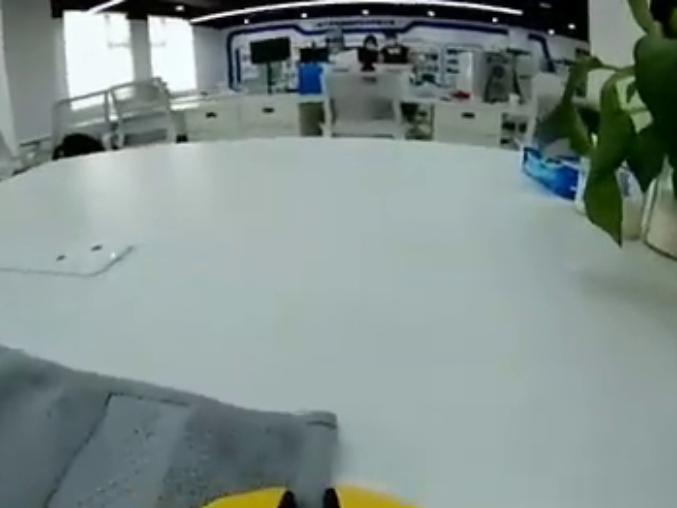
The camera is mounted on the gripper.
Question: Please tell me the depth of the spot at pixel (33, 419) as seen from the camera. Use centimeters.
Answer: 13.6 centimeters from the camera.

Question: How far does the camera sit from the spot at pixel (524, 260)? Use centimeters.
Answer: 29.0 centimeters.

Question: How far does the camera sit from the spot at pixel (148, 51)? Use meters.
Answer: Depth: 5.421 meters.

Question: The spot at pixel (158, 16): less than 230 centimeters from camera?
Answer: no

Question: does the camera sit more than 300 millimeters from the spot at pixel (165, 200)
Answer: yes

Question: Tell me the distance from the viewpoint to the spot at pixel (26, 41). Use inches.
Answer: Roughly 122.4 inches from the viewpoint.

